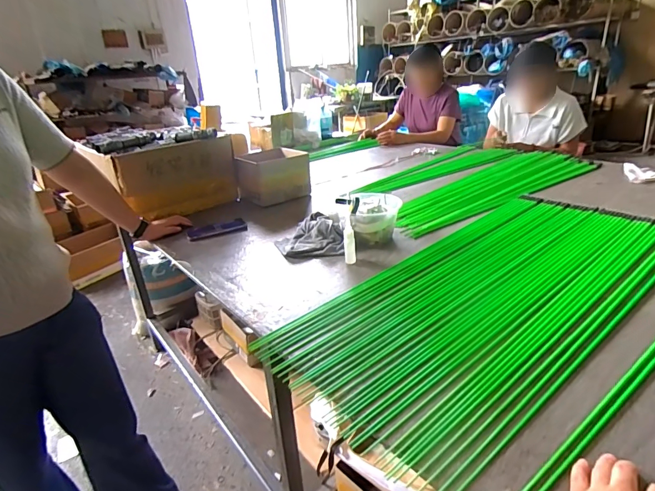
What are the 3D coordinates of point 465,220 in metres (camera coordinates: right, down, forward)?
(0.362, -0.065, 1.012)

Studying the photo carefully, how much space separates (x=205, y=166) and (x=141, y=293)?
1059mm

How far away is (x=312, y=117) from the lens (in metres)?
2.206

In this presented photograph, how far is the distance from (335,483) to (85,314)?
30.46 inches

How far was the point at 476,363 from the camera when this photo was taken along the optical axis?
1.814ft

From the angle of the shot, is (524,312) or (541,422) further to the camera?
(524,312)

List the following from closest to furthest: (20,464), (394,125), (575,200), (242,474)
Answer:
(20,464) < (575,200) < (242,474) < (394,125)

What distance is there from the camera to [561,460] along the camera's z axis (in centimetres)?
40.5

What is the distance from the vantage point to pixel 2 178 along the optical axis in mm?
705

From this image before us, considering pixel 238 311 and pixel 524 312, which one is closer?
pixel 524 312

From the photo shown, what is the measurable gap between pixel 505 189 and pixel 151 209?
113.5cm

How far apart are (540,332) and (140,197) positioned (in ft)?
3.670

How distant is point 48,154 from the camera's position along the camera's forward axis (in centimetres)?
90.5

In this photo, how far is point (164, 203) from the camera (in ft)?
4.136

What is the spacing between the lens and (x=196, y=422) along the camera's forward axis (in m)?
1.583

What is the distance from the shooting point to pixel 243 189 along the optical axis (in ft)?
4.531

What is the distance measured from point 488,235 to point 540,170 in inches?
23.44

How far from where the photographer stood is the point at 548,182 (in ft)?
4.081

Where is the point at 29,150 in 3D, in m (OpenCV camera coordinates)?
(-0.645, -0.206, 0.835)

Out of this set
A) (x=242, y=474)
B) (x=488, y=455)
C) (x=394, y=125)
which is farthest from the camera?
(x=394, y=125)

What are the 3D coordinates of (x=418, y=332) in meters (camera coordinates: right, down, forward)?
(0.147, 0.141, 0.626)

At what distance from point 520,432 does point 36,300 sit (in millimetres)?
881

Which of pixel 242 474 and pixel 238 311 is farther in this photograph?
pixel 242 474
